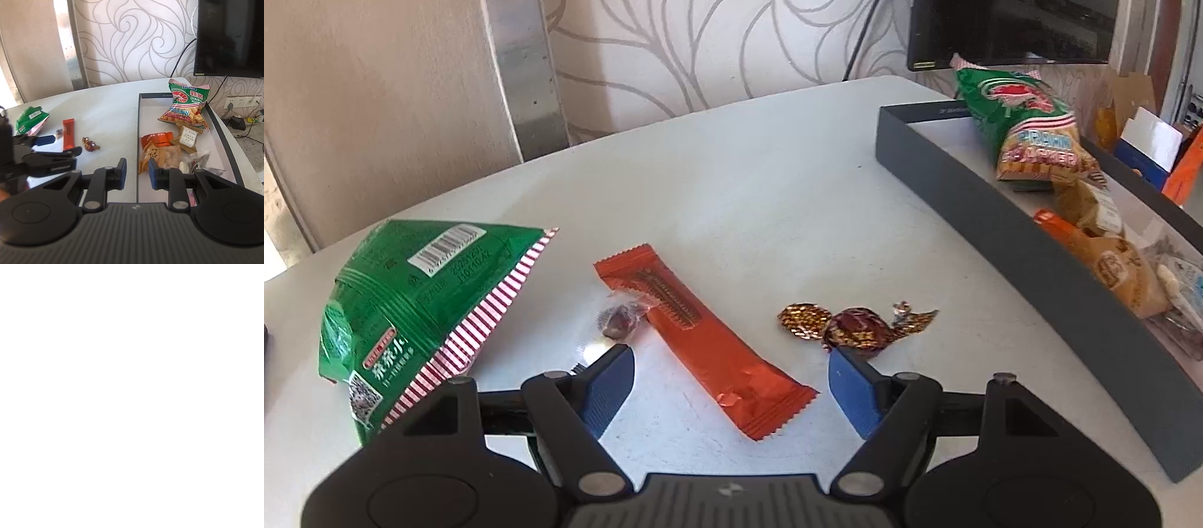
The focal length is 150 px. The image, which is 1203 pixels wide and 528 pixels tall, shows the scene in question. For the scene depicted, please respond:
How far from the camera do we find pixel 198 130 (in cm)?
29.4

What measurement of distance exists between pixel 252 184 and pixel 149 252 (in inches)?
11.87

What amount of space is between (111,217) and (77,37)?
0.607 meters

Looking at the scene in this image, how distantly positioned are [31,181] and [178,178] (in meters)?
0.318

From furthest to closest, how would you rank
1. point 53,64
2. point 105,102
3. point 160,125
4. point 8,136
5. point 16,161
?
point 53,64 > point 105,102 > point 160,125 > point 16,161 > point 8,136

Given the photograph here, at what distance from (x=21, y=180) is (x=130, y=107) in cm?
32.4

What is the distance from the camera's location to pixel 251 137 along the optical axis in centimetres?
73.6

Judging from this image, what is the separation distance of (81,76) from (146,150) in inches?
17.30

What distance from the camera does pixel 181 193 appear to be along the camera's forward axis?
0.215ft

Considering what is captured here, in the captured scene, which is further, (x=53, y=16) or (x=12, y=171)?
(x=53, y=16)

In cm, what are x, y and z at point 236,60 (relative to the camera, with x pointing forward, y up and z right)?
(49.7, 31.4, 46.5)

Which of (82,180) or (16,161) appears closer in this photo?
(82,180)

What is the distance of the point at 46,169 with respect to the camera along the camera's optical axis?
18.5 centimetres

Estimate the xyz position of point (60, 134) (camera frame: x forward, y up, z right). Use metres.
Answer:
(0.351, -0.008, -0.181)

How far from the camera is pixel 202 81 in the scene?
0.662 meters

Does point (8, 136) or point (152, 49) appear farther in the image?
point (152, 49)

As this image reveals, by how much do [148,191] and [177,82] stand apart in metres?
0.261

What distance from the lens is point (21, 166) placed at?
0.528ft

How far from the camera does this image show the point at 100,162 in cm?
29.3

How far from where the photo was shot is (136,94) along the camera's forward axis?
0.458m

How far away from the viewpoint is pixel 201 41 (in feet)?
1.464

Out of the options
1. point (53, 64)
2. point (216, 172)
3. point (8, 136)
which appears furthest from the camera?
point (53, 64)

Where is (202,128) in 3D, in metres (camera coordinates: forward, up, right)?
(0.298, 0.006, 0.151)
